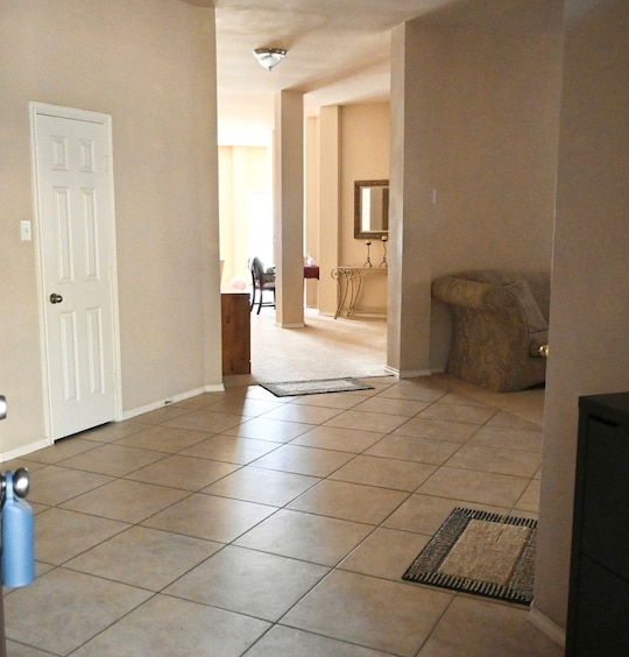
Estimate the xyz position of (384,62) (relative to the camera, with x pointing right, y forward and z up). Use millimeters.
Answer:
(691, 7336, 2599)

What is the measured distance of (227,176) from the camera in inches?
592

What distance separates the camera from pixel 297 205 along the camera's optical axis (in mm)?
8841

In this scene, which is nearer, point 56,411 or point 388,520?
point 388,520

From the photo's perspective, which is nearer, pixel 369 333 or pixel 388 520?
pixel 388 520

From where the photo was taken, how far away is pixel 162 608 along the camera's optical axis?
2523 mm

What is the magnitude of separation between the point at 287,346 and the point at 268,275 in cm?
353

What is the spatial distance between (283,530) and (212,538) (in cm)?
30

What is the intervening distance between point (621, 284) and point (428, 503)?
1740 millimetres

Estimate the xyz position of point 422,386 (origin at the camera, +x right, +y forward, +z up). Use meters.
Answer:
(0.87, 5.97, -0.47)

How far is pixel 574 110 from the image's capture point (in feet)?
7.02

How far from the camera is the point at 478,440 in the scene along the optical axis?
4.43m

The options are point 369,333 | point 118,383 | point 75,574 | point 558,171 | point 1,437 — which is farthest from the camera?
point 369,333

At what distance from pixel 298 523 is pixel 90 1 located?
133 inches

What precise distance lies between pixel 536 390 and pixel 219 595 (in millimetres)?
3841

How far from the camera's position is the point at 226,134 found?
13.3 meters

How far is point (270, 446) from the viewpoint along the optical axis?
4368 millimetres

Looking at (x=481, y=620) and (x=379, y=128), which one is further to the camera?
(x=379, y=128)

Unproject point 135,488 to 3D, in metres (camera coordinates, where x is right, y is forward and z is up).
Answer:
(-0.88, 3.68, -0.79)

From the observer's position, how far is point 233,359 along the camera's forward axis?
6394 mm

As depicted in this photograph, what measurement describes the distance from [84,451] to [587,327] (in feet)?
10.2

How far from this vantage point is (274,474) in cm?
387

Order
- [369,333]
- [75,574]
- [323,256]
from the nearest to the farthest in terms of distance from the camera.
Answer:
[75,574], [369,333], [323,256]
